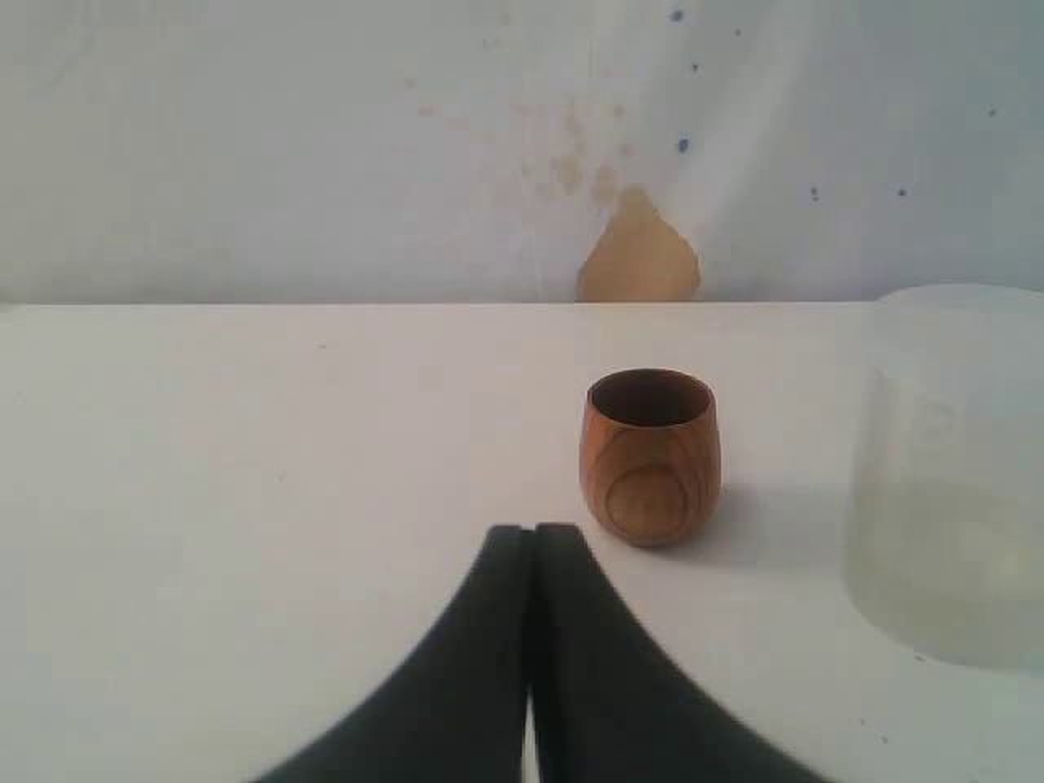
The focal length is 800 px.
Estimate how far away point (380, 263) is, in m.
0.800
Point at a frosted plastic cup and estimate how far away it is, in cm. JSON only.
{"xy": [943, 537], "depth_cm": 33.7}
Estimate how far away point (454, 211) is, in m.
0.769
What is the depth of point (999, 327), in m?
0.347
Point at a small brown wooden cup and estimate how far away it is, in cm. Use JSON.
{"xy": [650, 447], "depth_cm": 39.6}
